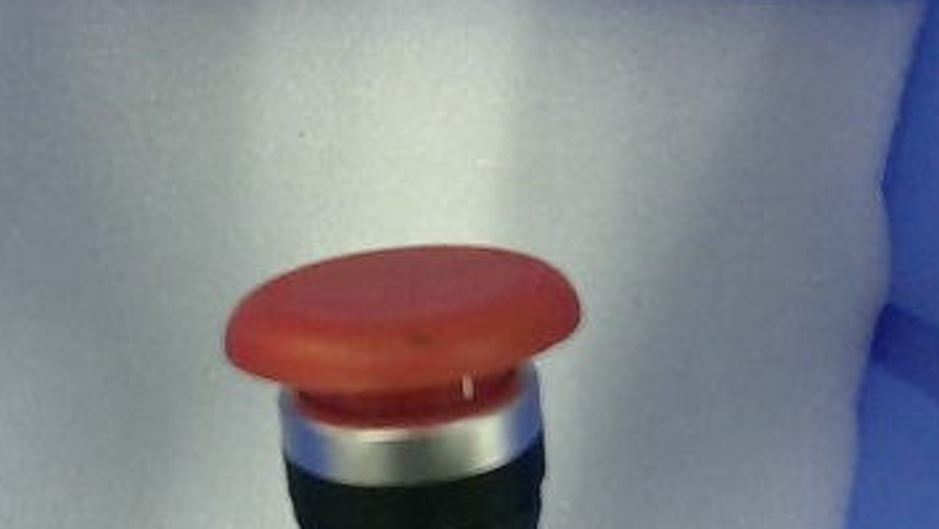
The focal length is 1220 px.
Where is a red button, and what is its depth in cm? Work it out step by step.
Position in the image: (413, 331)
Endpoints: (226, 334), (567, 334)
Size in pixels = 567 − 226 = 341 px
True size ≈ 3.9 cm
Depth = focal length × true size / size in pixels = 1220 × 3.9 / 341 = 14.0 cm
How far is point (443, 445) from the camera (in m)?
0.13
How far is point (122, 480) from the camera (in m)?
0.23
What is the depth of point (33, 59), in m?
0.21
